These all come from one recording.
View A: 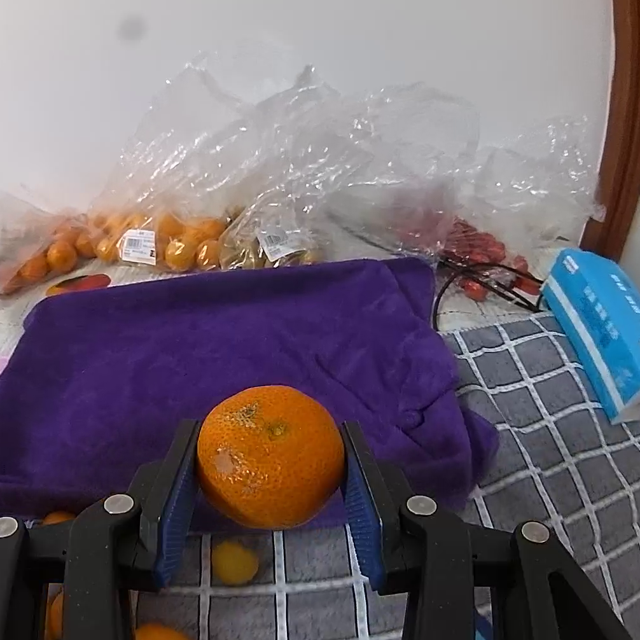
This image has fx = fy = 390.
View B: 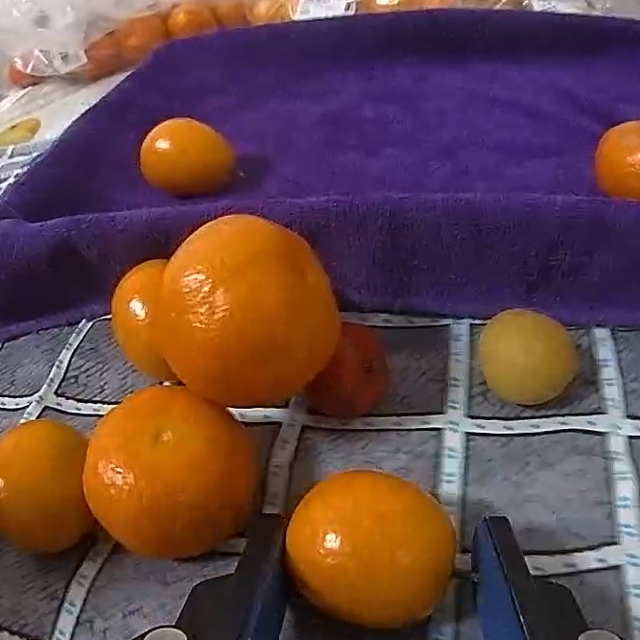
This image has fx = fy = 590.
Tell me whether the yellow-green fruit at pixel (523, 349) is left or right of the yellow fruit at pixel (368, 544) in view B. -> right
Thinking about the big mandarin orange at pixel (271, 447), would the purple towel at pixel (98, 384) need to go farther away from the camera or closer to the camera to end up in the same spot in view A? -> closer
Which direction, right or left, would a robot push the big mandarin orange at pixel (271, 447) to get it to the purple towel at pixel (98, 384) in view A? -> left
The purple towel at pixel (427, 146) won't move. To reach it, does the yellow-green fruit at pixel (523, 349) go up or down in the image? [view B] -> up
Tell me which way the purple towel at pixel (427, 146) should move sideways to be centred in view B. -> left
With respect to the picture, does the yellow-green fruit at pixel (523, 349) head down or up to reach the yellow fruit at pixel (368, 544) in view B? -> down
